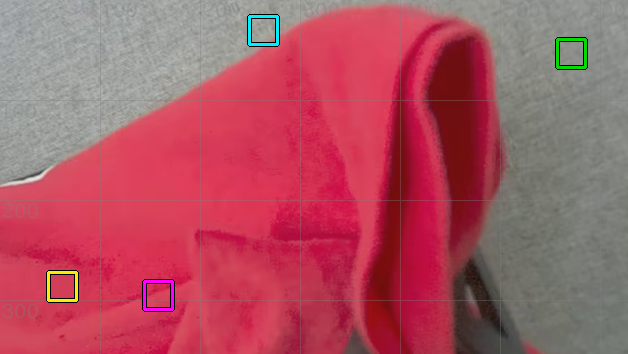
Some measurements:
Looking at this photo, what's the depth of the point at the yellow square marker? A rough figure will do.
20 cm
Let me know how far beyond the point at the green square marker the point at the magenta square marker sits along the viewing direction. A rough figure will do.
3 cm
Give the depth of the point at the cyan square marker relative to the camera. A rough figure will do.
20 cm
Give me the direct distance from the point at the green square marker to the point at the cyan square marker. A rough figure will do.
10 cm
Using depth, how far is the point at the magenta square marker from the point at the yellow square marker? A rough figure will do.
4 cm
